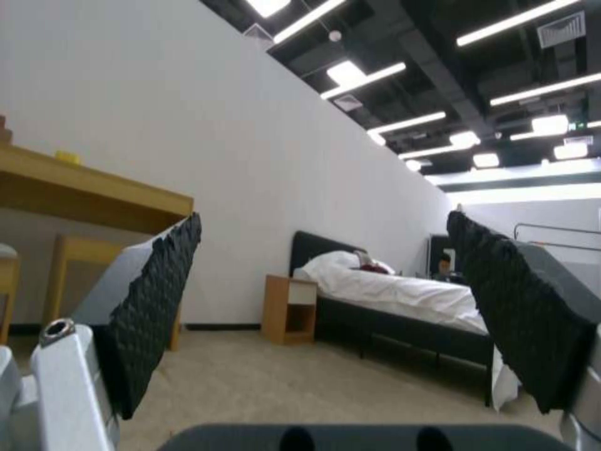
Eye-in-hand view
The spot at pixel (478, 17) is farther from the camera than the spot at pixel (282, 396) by 2.99m.
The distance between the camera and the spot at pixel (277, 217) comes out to 3.16m.
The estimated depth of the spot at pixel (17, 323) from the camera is 1.79m.
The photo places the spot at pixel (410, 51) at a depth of 4.88m.
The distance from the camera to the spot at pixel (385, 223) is 4.59m.
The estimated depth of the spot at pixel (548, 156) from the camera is 6.94m.
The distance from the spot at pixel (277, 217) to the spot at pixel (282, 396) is 1.78m.
